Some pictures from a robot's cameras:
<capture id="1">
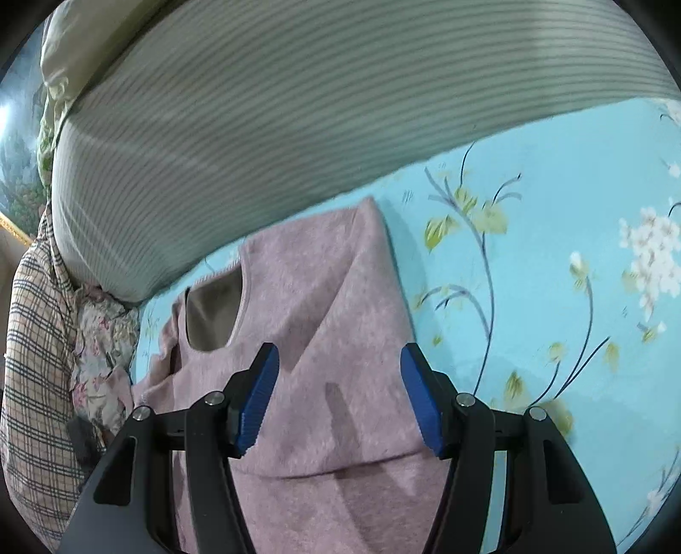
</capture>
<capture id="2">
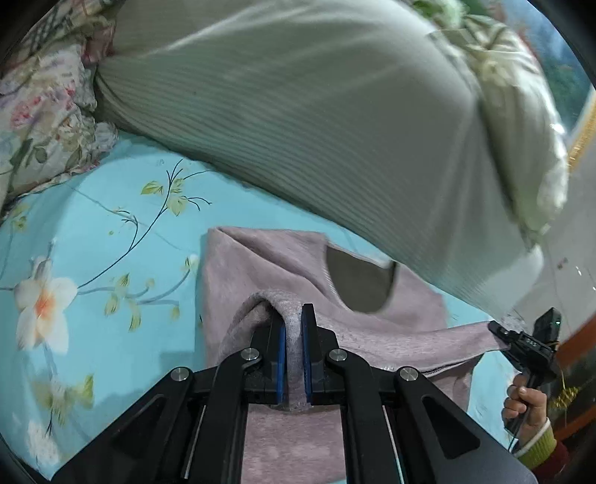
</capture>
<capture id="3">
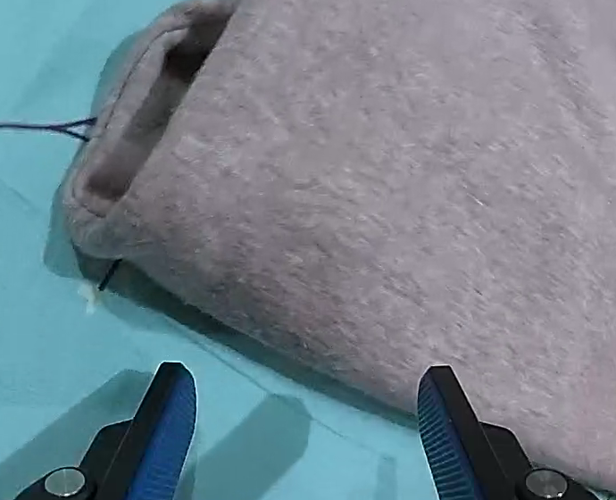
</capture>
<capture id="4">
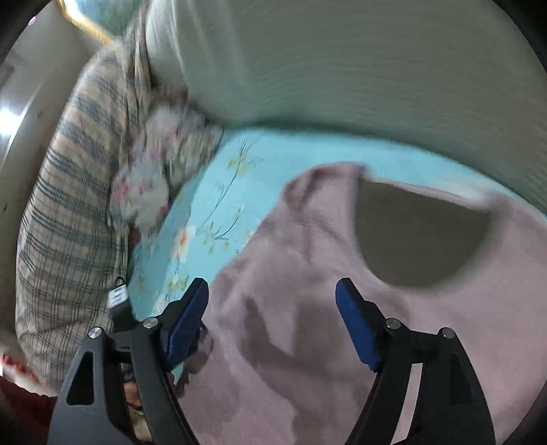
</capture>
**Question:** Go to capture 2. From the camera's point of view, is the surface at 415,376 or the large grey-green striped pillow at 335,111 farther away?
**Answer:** The large grey-green striped pillow at 335,111.

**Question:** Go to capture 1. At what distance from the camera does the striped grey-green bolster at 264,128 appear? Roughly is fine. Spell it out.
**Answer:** Nineteen centimetres.

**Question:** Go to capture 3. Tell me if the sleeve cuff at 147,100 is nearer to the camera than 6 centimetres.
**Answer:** No.

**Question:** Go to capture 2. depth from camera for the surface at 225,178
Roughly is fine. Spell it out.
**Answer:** Thirty centimetres.

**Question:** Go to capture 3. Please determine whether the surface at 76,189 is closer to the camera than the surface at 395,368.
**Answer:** Yes.

